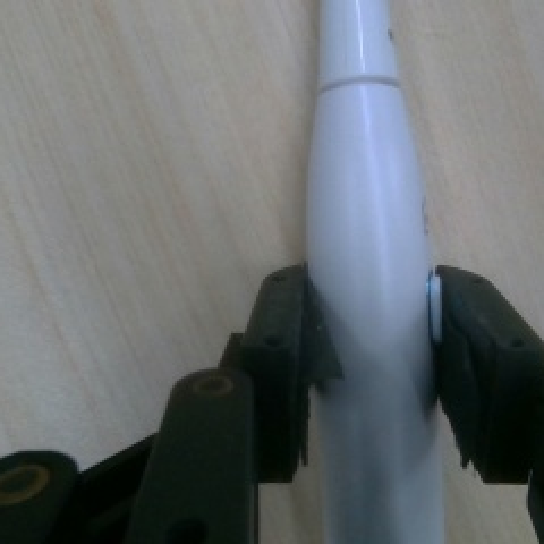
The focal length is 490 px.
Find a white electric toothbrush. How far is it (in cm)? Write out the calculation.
Location: (368, 250)
Edges: (311, 275), (429, 269)
Apparent size = √((429 - 311)² + (275 - 269)²) = 118 px
Real size ≈ 2.1 cm
Distance from the camera = focal length × real size / apparent size = 490 × 2.1 / 118 = 8.7 cm
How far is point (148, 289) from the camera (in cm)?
11.3
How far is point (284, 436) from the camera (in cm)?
7.3
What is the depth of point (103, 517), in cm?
6.2
